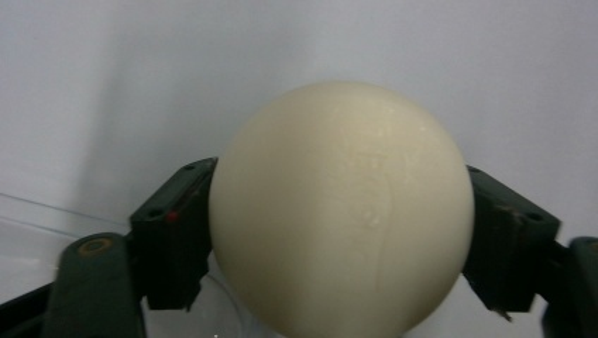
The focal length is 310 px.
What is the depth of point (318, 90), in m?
0.075
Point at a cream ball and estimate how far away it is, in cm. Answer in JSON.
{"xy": [342, 196], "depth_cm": 6.6}
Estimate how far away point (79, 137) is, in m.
0.110
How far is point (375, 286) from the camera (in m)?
0.066
